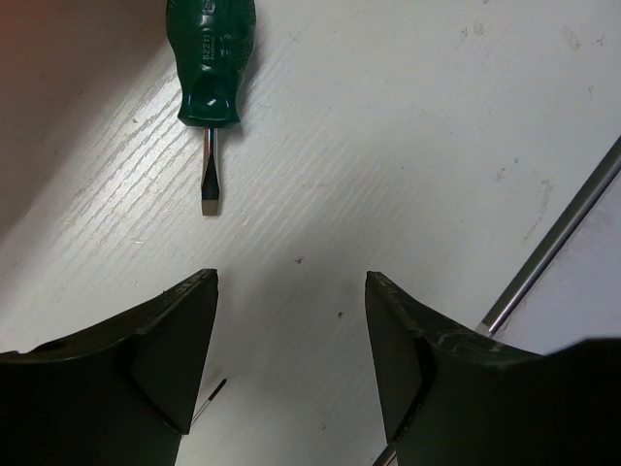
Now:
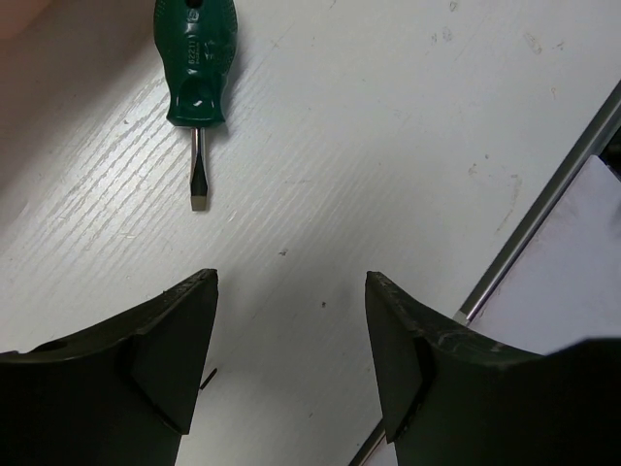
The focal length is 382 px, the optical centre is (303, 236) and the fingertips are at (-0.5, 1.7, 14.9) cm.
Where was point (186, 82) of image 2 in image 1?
[199, 79]
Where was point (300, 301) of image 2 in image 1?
[315, 311]
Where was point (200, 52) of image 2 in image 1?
[215, 47]
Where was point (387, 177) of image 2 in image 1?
[410, 181]
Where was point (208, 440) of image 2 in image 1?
[219, 451]
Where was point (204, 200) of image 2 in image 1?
[215, 204]
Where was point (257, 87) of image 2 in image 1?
[274, 85]
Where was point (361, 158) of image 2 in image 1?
[383, 161]
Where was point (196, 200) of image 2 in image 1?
[207, 204]
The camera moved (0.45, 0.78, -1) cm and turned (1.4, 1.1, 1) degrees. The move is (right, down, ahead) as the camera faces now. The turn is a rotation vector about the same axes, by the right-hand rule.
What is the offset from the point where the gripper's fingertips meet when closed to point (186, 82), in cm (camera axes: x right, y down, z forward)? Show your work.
Same point in image 1: (199, 79)
Lens distortion: small
Corrected for the turn = (199, 79) rotated by (-1.4, -1.1, -1) degrees = (189, 91)
Shift in y = 91 − 82 = 9 px, too small to triangulate
Depth by eye ≈ 15.3 cm
Right of the camera = (x − centre x) × depth ÷ focal length = (186 − 303) × 15.3 ÷ 382 = -4.7 cm
Down from the camera = (y − centre y) × depth ÷ focal length = (82 − 236) × 15.3 ÷ 382 = -6.2 cm
Offset = (right, down, depth) − fingertips = (-4.7, -6.2, 15.3) − (-0.5, 1.7, 14.9) = (-4.2, -7.9, 0.4) cm
Would the fingertips close on that exact spot? no
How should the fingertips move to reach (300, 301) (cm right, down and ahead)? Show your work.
Same point in image 1: (315, 311)
Lens distortion: small
Corrected for the turn = (315, 311) rotated by (-1.4, -1.1, -1) degrees = (309, 321)
Shift in y = 321 − 301 = 20 px
Pixels from centre = 321 − 236 = 85 px
Depth = (focal length × move down − pixels from centre × move ahead) ÷ shift = (382 × 0.78 − 85 × (-1)) ÷ 20 = (297.96 − (-85)) ÷ 20 = 382.96 ÷ 20 = 19.1 cm
Right of the camera = (x − centre x) × depth ÷ focal length = (300 − 303) × 19.1 ÷ 382 = -0.2 cm
Down from the camera = (y − centre y) × depth ÷ focal length = (301 − 236) × 19.1 ÷ 382 = 3.2 cm
Offset = (right, down, depth) − fingertips = (-0.2, 3.2, 19.1) − (-0.5, 1.7, 14.9) = (0.3, 1.5, 4.2) cm
Would the fingertips close on that exact spot? no
